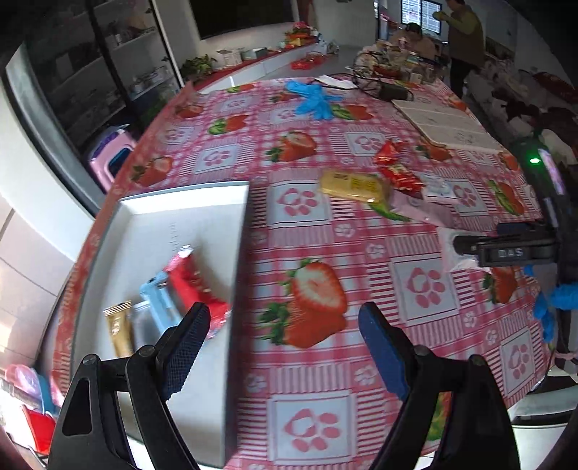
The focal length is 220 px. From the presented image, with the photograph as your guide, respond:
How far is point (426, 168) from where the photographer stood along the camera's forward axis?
265 mm

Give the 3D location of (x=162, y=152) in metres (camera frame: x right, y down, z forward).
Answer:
(-0.223, -0.166, 0.341)

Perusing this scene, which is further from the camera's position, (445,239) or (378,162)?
(378,162)

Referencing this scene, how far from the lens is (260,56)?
1614 mm

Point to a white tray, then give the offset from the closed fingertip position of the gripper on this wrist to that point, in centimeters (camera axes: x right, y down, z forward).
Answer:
[217,203], offset (-7.8, -8.1, 11.9)

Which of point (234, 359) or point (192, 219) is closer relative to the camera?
point (234, 359)

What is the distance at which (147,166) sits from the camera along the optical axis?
1.012 feet

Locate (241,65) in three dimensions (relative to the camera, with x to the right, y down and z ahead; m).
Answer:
(-0.378, -1.598, 1.507)

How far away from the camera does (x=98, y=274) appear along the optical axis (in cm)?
20.0

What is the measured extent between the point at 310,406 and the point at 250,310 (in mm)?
102

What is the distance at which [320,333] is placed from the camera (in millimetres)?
178

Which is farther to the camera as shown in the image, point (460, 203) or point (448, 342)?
point (460, 203)

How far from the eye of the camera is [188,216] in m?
0.253

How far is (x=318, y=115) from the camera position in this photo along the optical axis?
0.360m

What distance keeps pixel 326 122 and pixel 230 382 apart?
397 millimetres

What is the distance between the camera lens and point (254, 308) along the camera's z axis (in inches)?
7.76

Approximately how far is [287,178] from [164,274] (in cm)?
18.9

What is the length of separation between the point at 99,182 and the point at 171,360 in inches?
38.03
